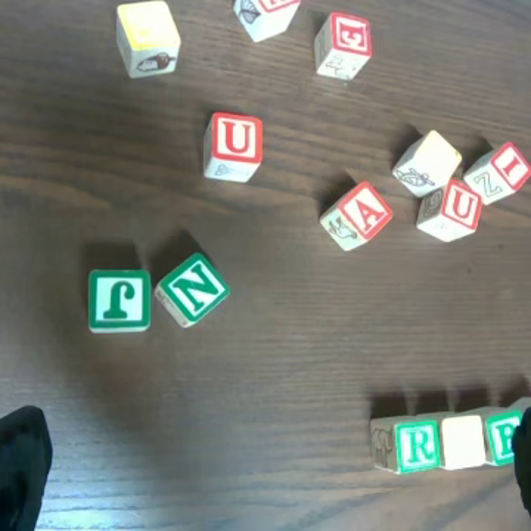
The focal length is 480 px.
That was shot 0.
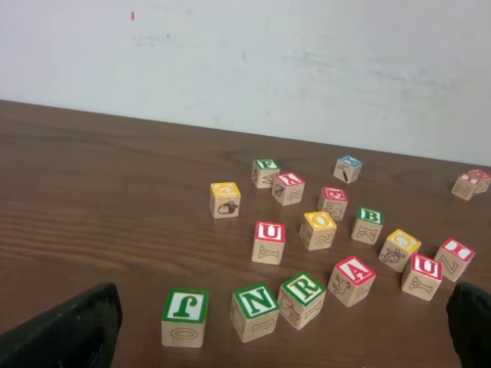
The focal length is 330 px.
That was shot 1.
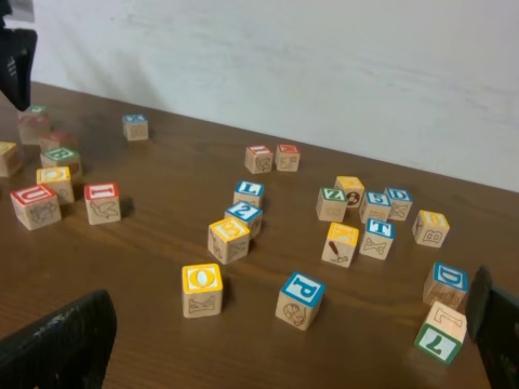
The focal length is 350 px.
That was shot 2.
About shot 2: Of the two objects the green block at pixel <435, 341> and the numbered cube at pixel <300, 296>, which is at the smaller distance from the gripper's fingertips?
The numbered cube.

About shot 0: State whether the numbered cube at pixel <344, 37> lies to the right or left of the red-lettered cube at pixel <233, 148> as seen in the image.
Right.

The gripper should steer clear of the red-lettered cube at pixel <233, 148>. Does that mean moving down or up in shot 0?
Down.

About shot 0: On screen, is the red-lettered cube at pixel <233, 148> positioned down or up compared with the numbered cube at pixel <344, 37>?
Down.

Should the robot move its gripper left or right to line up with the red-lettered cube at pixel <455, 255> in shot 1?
Right.

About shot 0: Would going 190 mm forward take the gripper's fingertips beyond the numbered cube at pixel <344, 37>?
No.

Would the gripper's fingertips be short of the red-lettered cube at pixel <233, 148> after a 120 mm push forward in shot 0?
Yes.

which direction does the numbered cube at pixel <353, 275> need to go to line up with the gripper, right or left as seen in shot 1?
Left.

